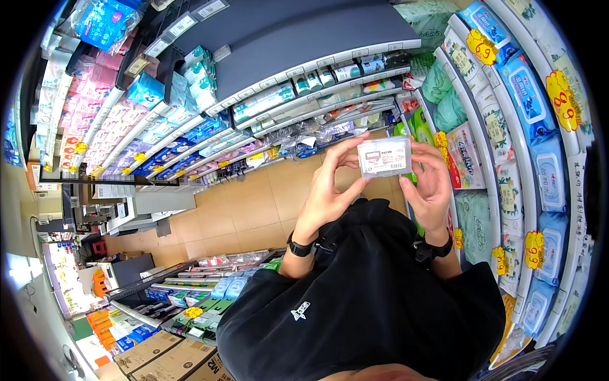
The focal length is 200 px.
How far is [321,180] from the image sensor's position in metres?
0.29

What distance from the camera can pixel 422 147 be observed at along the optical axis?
0.784 ft

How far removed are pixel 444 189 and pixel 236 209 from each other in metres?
1.79

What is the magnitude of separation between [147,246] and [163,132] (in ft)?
8.53

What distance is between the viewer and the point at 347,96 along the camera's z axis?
918mm

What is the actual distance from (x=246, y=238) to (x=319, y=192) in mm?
1708

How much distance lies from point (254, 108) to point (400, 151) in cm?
74.0

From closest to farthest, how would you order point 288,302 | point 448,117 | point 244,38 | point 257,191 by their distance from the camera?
point 288,302
point 448,117
point 244,38
point 257,191

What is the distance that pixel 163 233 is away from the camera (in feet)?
6.96

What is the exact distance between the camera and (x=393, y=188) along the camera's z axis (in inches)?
58.92

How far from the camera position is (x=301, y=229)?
34.4 centimetres

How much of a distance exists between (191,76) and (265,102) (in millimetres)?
356

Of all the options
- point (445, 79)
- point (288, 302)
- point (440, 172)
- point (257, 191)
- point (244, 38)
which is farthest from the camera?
point (257, 191)

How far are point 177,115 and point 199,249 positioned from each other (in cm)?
176.4

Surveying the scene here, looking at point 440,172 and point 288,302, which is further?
point 288,302

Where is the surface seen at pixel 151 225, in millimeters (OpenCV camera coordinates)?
(-2041, 488, 2069)

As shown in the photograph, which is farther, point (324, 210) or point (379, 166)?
point (324, 210)

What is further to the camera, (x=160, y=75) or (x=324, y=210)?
(x=160, y=75)

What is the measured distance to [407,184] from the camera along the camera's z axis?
0.26 metres

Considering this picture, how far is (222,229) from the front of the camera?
1.88 metres

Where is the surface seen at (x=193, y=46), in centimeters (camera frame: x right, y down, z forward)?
(-46.2, -61.4, 58.0)

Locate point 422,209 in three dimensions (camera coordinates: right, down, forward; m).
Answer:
(0.186, 0.030, 0.259)

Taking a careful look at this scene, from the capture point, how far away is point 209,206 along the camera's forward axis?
6.089 feet
